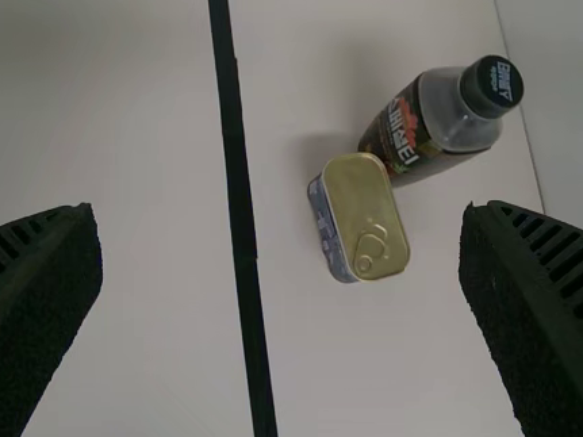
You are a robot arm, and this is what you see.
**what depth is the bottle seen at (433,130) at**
Approx. 36.4 cm

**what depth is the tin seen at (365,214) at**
Approx. 41.7 cm

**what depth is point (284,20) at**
Approx. 48.6 cm

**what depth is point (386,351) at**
Approx. 44.8 cm

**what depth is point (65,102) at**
Approx. 41.4 cm

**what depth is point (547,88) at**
Approx. 51.8 cm

